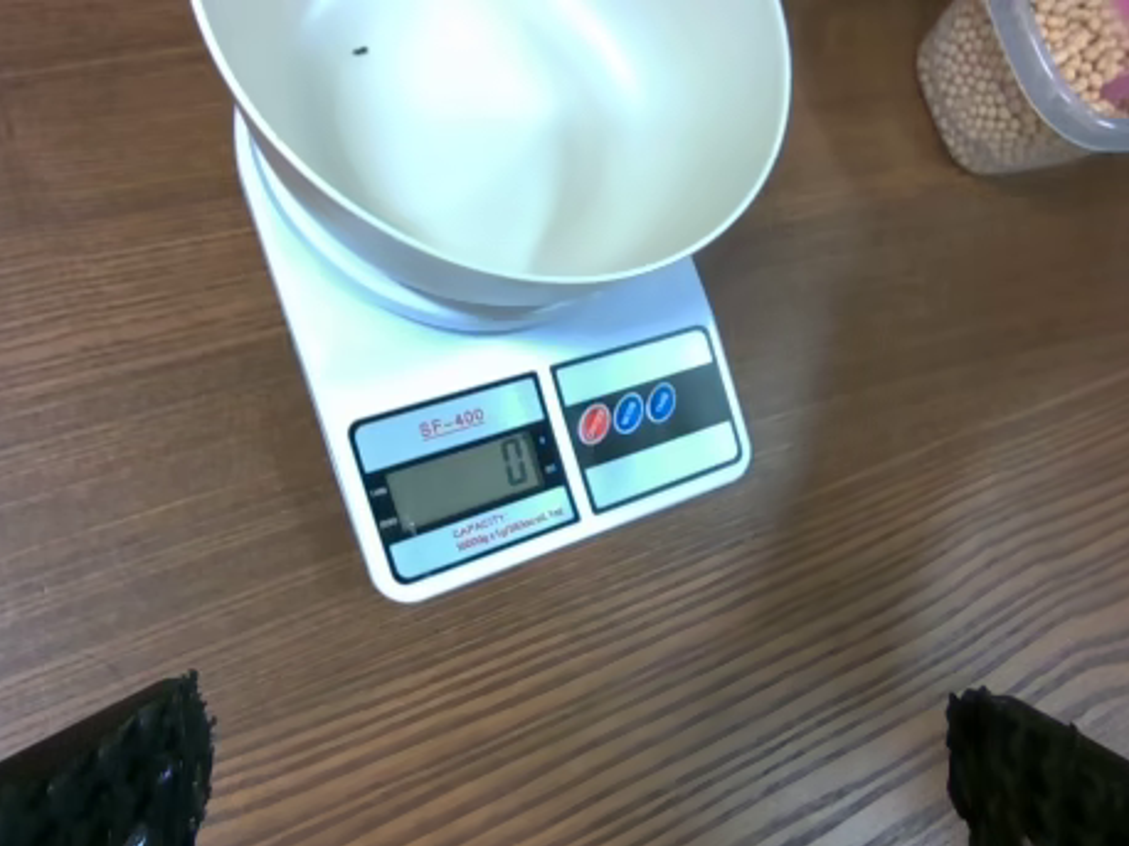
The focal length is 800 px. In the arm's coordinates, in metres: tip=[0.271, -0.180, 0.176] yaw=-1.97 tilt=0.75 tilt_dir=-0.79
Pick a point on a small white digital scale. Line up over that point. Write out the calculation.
Small white digital scale: at (528, 430)
Where the gripper would land: (407, 662)
Gap right in the image ≈ 0.034 m
Gap up in the image ≈ 0.078 m
Image right, in the arm's axes = (cos(yaw), sin(yaw)) = (cos(-1.97), sin(-1.97)) = (-0.389, -0.921)
Image up, in the arm's axes = (-sin(yaw), cos(yaw)) = (0.921, -0.389)
Move = gap right * image right + gap up * image up = 0.034 * (-0.389, -0.921) + 0.078 * (0.921, -0.389) = (0.059, -0.062) m
Goal = tip + move = (0.271, -0.180) + (0.059, -0.062) = (0.330, -0.242) m
Distance to move = sqrt(0.059^2 + (-0.062)^2) = 0.086 m
Lined up before the move (within 0.02 m)? 0.086 >= 0.02, so no
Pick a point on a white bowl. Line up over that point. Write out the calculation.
White bowl: at (523, 144)
Where the gripper would land: (407, 662)
Gap right in the image ≈ 0.023 m
Gap up in the image ≈ 0.175 m
Image right, in the arm's axes = (cos(yaw), sin(yaw)) = (cos(-1.97), sin(-1.97)) = (-0.389, -0.921)
Image up, in the arm's axes = (-sin(yaw), cos(yaw)) = (0.921, -0.389)
Move = gap right * image right + gap up * image up = 0.023 * (-0.389, -0.921) + 0.175 * (0.921, -0.389) = (0.152, -0.089) m
Goal = tip + move = (0.271, -0.180) + (0.152, -0.089) = (0.423, -0.269) m
Distance to move = sqrt(0.152^2 + (-0.089)^2) = 0.176 m
Lined up before the move (within 0.02 m)? 0.176 >= 0.02, so no
